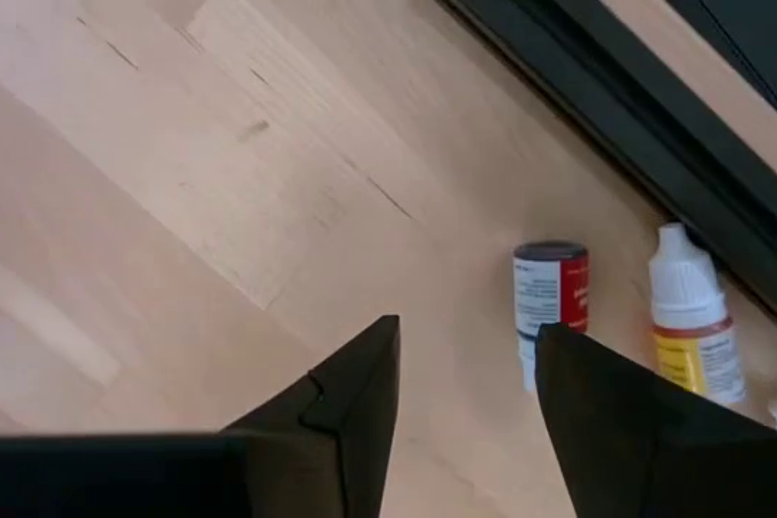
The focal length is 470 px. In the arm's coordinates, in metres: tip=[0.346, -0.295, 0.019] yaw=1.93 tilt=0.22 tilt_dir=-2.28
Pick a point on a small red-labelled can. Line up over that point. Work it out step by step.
Small red-labelled can: pixel (548, 305)
Going straight down, the gripper lands at: (474, 303)
Gap right in the picture ~ 0.019 m
Gap up in the picture ~ 0.005 m
Picture right, in the arm's axes = (cos(yaw), sin(yaw)) = (cos(1.93), sin(1.93)) = (-0.352, 0.936)
Picture up, in the arm's axes = (-sin(yaw), cos(yaw)) = (-0.936, -0.352)
Move = gap right * picture right + gap up * picture up = 0.019 * (-0.352, 0.936) + 0.005 * (-0.936, -0.352) = (-0.011, 0.016) m
New position = tip + move = (0.346, -0.295) + (-0.011, 0.016) = (0.335, -0.279) m
Distance to move = sqrt((-0.011)**2 + 0.016**2) = 0.019 m
Lined up before moving (within 0.02 m)? 0.019 < 0.02, so yes
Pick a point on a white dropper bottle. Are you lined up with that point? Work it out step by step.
White dropper bottle: pixel (689, 323)
Going straight down, the gripper lands at: (474, 303)
Gap right in the picture ~ 0.053 m
Gap up in the picture ~ 0.001 m
Picture right, in the arm's axes = (cos(yaw), sin(yaw)) = (cos(1.93), sin(1.93)) = (-0.352, 0.936)
Picture up, in the arm's axes = (-sin(yaw), cos(yaw)) = (-0.936, -0.352)
Move = gap right * picture right + gap up * picture up = 0.053 * (-0.352, 0.936) + 0.001 * (-0.936, -0.352) = (-0.020, 0.049) m
New position = tip + move = (0.346, -0.295) + (-0.020, 0.049) = (0.326, -0.246) m
Distance to move = sqrt((-0.020)**2 + 0.049**2) = 0.053 m
Lined up (within 0.02 m)? 0.053 >= 0.02, so no
